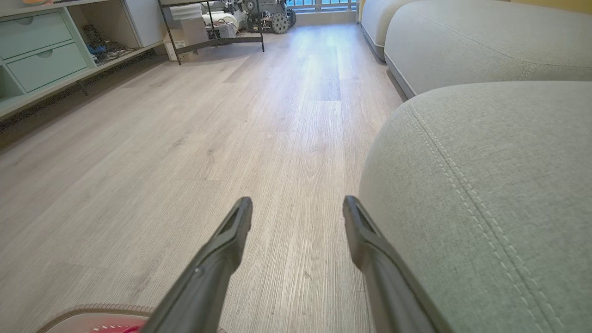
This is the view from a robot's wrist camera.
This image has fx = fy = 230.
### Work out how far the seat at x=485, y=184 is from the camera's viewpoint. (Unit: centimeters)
17.2 centimeters

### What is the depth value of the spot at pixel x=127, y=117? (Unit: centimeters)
118.3 centimeters

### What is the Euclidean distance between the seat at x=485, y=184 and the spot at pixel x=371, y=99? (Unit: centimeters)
104.1 centimeters

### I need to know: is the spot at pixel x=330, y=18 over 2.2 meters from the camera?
yes

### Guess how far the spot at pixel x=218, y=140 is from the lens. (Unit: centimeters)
92.5 centimeters

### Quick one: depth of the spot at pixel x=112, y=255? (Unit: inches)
21.7 inches

